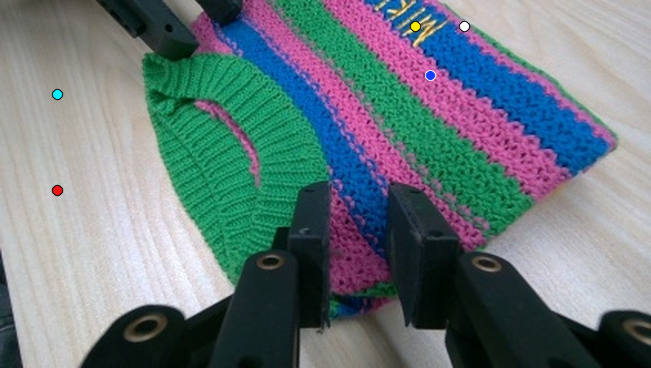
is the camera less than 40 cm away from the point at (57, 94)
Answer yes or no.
yes

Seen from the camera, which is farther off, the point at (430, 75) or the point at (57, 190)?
the point at (57, 190)

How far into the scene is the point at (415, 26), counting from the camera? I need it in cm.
12.4 cm

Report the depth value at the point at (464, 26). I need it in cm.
11.6 cm

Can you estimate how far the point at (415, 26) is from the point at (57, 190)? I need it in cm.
16.2 cm

